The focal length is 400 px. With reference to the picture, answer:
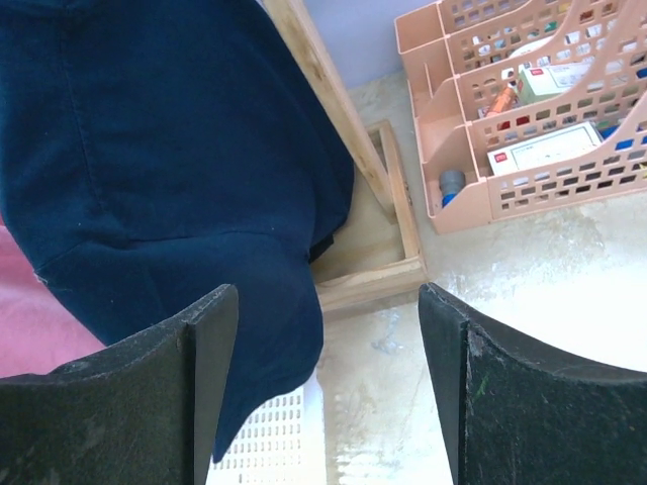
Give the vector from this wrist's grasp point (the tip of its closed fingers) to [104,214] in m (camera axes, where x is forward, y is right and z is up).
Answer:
(0.054, -0.115, 0.033)

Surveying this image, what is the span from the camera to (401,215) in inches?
18.57

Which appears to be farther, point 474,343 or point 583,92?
point 583,92

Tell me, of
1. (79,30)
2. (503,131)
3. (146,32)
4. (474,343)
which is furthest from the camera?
(503,131)

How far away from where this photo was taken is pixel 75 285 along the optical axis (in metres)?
0.19

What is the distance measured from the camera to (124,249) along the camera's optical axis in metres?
0.20

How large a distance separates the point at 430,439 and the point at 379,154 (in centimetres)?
35.7

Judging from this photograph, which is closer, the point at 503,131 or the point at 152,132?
the point at 152,132

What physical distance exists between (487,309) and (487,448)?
0.38 metres

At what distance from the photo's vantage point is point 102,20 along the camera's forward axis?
0.24m

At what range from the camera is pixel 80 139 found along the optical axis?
206mm

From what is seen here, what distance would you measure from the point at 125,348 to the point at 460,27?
0.65 metres

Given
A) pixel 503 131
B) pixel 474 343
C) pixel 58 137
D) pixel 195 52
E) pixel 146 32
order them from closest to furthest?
pixel 474 343
pixel 58 137
pixel 146 32
pixel 195 52
pixel 503 131

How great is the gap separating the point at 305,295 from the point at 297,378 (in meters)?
0.07

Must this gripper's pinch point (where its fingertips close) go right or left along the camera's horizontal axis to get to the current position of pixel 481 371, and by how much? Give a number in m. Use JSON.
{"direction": "right", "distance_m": 0.035}

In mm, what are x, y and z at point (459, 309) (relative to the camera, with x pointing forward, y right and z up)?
(111, 36, -17)

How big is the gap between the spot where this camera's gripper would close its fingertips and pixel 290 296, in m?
0.16

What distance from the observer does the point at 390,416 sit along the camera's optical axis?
0.43 metres

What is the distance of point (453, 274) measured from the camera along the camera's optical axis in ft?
1.53

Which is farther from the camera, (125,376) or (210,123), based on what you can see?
(210,123)

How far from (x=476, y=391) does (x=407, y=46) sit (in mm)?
605

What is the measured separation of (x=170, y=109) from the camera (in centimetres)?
26.9

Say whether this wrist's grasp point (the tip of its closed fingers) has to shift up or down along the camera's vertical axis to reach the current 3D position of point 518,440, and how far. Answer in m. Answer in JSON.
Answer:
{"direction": "down", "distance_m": 0.019}

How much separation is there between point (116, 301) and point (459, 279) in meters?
0.37

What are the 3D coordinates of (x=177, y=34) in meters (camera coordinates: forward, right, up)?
(0.293, -0.114, 0.159)

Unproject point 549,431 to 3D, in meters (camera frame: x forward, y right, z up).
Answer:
(0.062, 0.035, -0.029)

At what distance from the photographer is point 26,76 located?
192 millimetres
